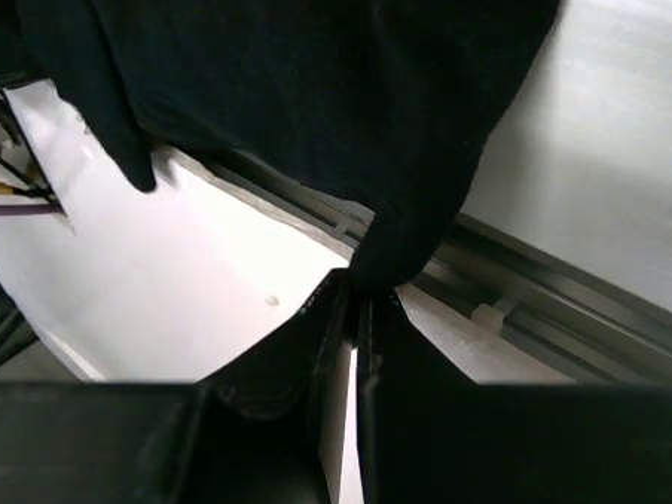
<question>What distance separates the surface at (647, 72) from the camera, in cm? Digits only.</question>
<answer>9</answer>
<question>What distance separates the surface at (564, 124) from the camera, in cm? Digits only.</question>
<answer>10</answer>
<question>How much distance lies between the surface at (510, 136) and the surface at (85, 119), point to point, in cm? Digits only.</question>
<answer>17</answer>
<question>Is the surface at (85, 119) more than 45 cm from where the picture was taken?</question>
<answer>no</answer>
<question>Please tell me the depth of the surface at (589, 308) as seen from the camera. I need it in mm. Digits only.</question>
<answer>138</answer>
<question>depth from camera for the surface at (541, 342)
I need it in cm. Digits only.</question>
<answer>16</answer>
